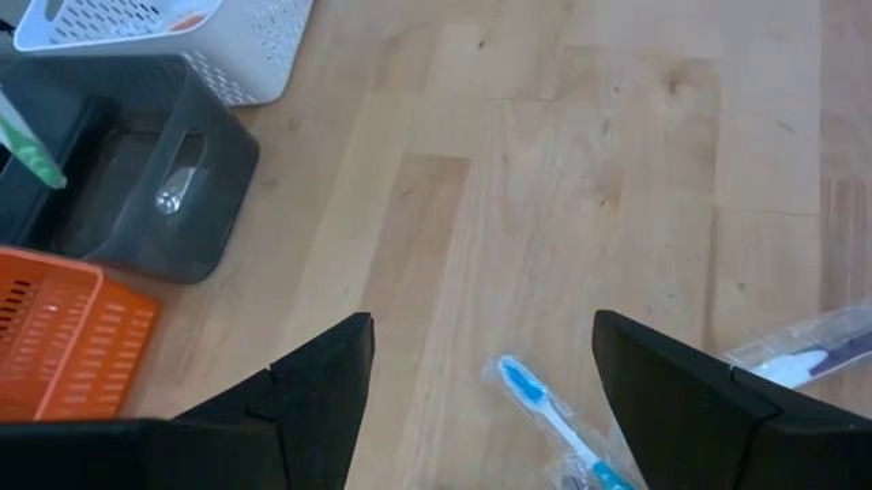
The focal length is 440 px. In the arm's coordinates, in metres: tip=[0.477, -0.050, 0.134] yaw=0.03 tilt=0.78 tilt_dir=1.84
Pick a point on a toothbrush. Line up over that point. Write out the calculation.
Toothbrush: pixel (527, 388)
Where the gripper would land: (517, 382)
Offset right in the image ≈ 0.005 m
Offset up in the image ≈ -0.003 m
Image right, in the arm's axes = (cos(yaw), sin(yaw)) = (cos(0.03), sin(0.03)) = (1.000, 0.030)
Image up, in the arm's axes = (-sin(yaw), cos(yaw)) = (-0.030, 1.000)
Move = offset right · image right + offset up · image up = 0.005 · (1.000, 0.030) + (-0.003) · (-0.030, 1.000) = (0.005, -0.003) m
Goal = tip + move = (0.477, -0.050) + (0.005, -0.003) = (0.482, -0.053) m
Distance to move = √(0.005² + (-0.003)²) = 0.006 m
Already lined up (within 0.02 m)? 0.006 < 0.02, so yes
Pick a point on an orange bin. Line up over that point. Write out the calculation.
Orange bin: pixel (86, 353)
Where the gripper would land: (517, 382)
Offset right in the image ≈ -0.251 m
Offset up in the image ≈ 0.020 m
Image right, in the arm's axes = (cos(yaw), sin(yaw)) = (cos(0.03), sin(0.03)) = (1.000, 0.030)
Image up, in the arm's axes = (-sin(yaw), cos(yaw)) = (-0.030, 1.000)
Move = offset right · image right + offset up · image up = -0.251 · (1.000, 0.030) + 0.020 · (-0.030, 1.000) = (-0.252, 0.012) m
Goal = tip + move = (0.477, -0.050) + (-0.252, 0.012) = (0.225, -0.038) m
Distance to move = √((-0.252)² + 0.012²) = 0.252 m
Already lined up (within 0.02 m)? 0.252 ≥ 0.02, so no
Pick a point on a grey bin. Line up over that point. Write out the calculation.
Grey bin: pixel (146, 219)
Where the gripper would land: (517, 382)
Offset right in the image ≈ -0.200 m
Offset up in the image ≈ 0.089 m
Image right, in the arm's axes = (cos(yaw), sin(yaw)) = (cos(0.03), sin(0.03)) = (1.000, 0.030)
Image up, in the arm's axes = (-sin(yaw), cos(yaw)) = (-0.030, 1.000)
Move = offset right · image right + offset up · image up = -0.200 · (1.000, 0.030) + 0.089 · (-0.030, 1.000) = (-0.203, 0.083) m
Goal = tip + move = (0.477, -0.050) + (-0.203, 0.083) = (0.274, 0.033) m
Distance to move = √((-0.203)² + 0.083²) = 0.219 m
Already lined up (within 0.02 m)? 0.219 ≥ 0.02, so no
